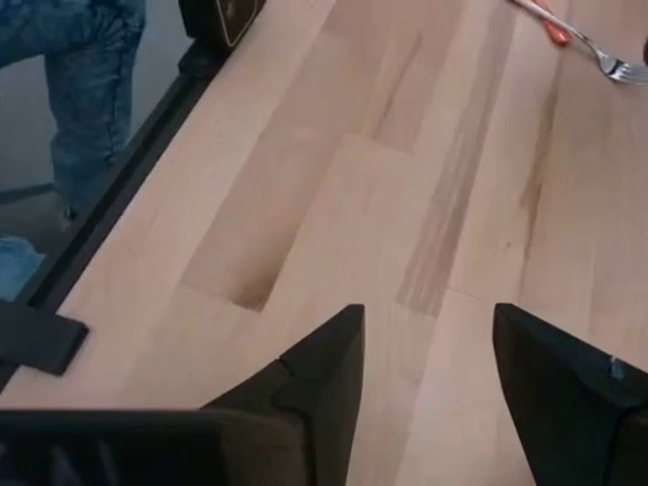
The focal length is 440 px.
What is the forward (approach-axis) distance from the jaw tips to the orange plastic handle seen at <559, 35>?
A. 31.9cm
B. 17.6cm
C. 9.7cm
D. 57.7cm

A

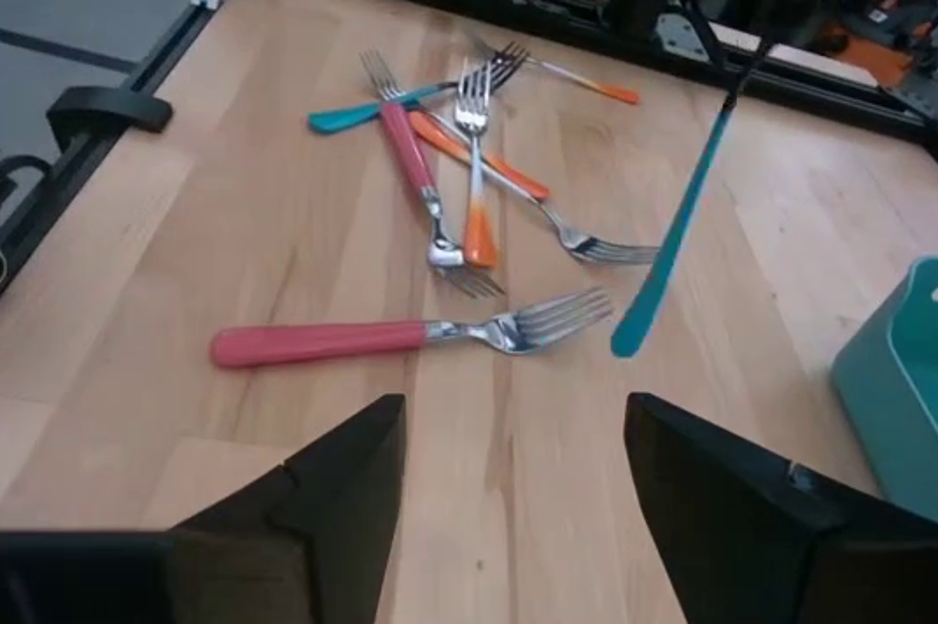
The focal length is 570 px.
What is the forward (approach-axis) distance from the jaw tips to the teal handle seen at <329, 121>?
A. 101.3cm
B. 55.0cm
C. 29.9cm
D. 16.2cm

C

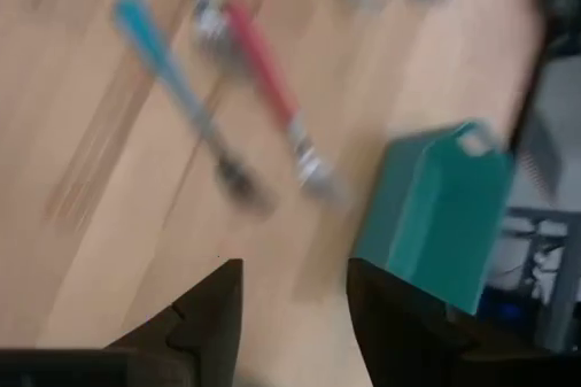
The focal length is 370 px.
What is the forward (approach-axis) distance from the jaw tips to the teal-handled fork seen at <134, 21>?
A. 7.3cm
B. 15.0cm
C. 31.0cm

B

